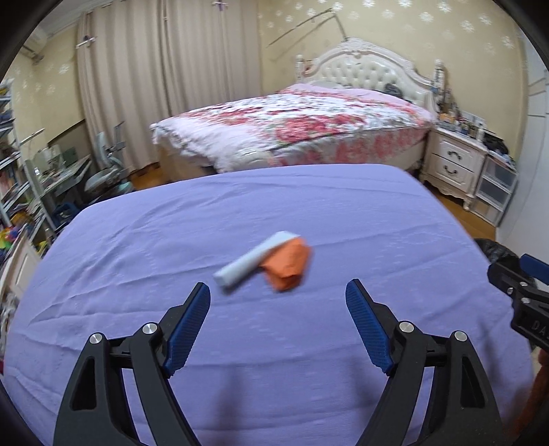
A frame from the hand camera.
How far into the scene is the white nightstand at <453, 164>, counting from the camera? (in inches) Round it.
I'd estimate 46 in.

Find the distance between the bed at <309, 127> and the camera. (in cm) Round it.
It's 61 cm away.

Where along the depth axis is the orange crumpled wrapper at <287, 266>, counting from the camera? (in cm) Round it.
18 cm or so.

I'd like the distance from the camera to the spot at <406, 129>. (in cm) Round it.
93 cm from the camera.

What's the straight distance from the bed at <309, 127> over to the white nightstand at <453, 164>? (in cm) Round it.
Just about 140 cm.

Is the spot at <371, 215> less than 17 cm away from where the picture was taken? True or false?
False.

